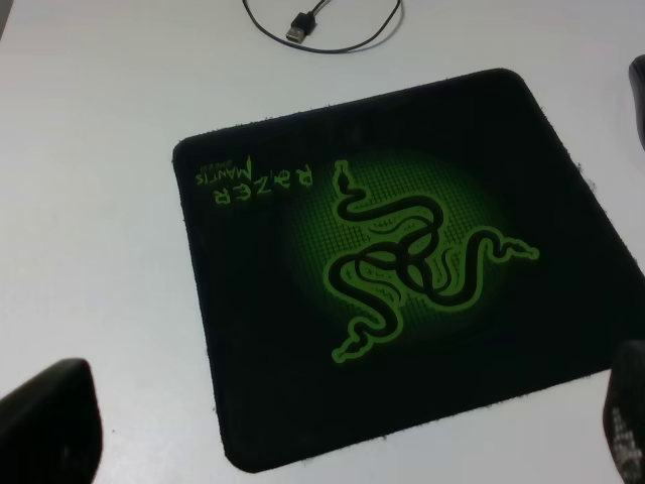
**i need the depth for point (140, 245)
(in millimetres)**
About 416 millimetres from the camera.

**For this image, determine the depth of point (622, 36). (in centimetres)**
I'd say 51.0 centimetres.

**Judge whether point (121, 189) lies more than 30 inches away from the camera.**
No

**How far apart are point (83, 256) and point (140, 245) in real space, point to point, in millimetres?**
Somewhere around 38 millimetres.

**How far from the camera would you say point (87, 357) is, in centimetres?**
37.6 centimetres, roughly.

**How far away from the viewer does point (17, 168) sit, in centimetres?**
It's roughly 45.3 centimetres from the lens.

